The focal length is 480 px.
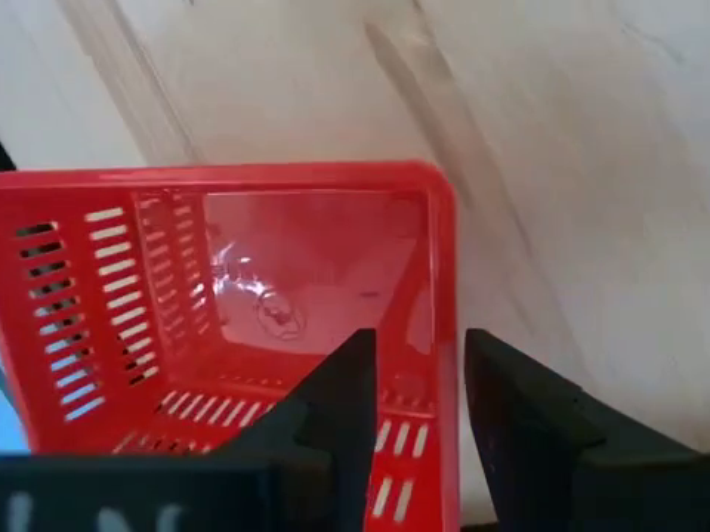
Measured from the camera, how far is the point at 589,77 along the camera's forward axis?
125 millimetres

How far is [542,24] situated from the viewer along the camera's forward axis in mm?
125

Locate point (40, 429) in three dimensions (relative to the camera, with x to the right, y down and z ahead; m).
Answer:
(-0.098, 0.051, 0.156)

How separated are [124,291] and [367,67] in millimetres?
116

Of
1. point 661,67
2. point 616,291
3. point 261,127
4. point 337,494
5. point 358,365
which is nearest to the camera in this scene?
point 337,494

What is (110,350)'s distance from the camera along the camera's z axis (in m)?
0.176

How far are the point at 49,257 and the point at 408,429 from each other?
130mm

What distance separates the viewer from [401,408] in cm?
17.6

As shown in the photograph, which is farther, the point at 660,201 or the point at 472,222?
the point at 472,222

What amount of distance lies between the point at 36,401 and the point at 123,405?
3.1 cm

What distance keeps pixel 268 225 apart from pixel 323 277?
0.027 m

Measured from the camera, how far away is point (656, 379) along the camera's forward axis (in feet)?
0.469

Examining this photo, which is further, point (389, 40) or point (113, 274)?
point (113, 274)

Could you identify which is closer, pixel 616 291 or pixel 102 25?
pixel 616 291

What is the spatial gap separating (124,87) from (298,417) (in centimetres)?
16.7

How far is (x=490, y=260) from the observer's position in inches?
5.96

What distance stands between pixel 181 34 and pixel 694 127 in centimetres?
16.1

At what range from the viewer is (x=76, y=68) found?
19.0 centimetres

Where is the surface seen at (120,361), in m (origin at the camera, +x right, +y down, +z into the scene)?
(-0.085, 0.035, 0.180)

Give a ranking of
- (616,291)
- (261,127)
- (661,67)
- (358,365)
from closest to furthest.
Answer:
(358,365) < (661,67) < (616,291) < (261,127)

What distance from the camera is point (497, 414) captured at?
0.289 ft

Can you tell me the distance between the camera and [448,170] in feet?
0.482

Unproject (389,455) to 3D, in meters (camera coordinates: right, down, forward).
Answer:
(0.012, 0.063, 0.159)
